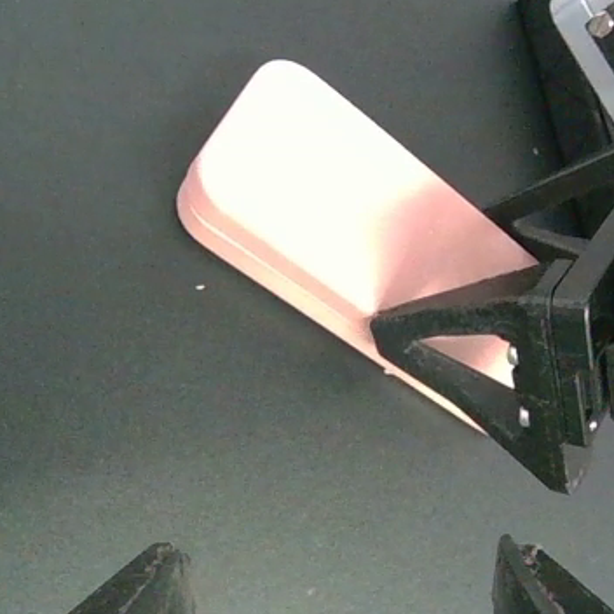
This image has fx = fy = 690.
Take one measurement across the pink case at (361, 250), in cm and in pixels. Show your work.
Physical span ≈ 7.0 cm
Endpoints: (313, 320), (421, 165)
Span in the image = sqrt((421 - 313)^2 + (320 - 165)^2) = 189 px
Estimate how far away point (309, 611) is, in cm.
22.3
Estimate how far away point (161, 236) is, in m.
0.229
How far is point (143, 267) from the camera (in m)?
0.223
